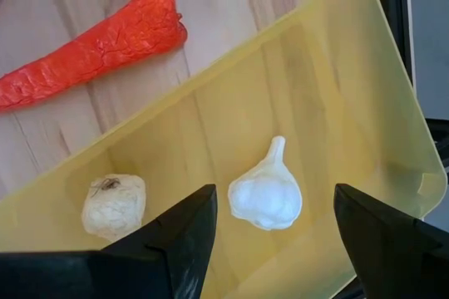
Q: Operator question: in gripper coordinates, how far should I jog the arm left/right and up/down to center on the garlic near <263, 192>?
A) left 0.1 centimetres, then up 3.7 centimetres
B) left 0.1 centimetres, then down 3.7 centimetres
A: B
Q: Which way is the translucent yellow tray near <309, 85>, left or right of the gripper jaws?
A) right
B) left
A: A
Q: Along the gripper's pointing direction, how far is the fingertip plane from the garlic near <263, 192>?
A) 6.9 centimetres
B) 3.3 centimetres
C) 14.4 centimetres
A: A
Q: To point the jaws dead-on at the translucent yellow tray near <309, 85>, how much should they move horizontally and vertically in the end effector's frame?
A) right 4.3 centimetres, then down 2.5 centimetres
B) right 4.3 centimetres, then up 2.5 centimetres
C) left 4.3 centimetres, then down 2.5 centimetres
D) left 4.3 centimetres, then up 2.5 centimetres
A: B
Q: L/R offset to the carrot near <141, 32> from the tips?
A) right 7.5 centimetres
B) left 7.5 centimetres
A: B
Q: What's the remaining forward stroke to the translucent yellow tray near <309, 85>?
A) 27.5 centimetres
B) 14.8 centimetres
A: B
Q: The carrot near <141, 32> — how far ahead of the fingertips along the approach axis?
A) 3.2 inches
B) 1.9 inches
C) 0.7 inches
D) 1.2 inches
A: A
